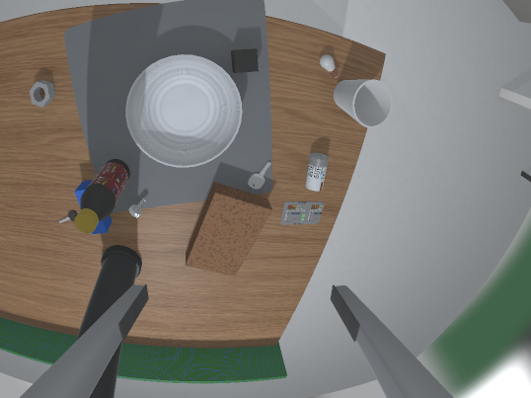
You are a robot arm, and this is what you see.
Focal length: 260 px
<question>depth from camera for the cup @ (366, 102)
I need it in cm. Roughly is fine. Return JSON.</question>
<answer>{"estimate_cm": 38}</answer>
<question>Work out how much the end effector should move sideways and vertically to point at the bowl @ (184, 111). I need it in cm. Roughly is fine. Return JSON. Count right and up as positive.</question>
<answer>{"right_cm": -9, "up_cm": 13}</answer>
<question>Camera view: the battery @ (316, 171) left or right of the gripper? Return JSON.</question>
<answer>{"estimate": "right"}</answer>
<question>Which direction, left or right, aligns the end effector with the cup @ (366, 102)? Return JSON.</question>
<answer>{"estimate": "right"}</answer>
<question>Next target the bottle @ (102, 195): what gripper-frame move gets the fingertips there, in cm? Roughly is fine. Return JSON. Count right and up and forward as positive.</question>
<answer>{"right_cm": -18, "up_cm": 1, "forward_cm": 21}</answer>
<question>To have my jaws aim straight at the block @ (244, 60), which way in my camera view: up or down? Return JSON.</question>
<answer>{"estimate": "up"}</answer>
